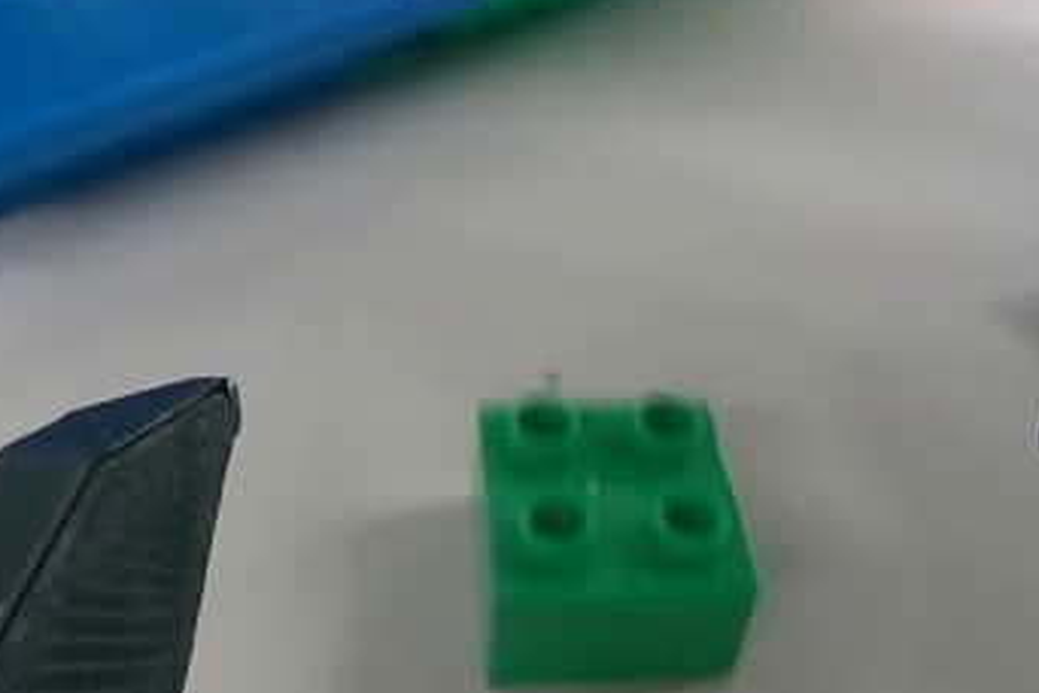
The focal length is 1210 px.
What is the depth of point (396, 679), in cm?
14.1
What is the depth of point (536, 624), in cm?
13.8
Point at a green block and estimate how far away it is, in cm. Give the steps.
Position in the image: (615, 536)
Endpoints: (615, 403), (626, 682)
Span in the image = sqrt((626 - 615)^2 + (682 - 403)^2) = 279 px
True span: about 3.5 cm
Depth = focal length * true span / span in the image = 1210 * 3.5 / 279 = 15.2 cm
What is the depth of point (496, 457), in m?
0.151
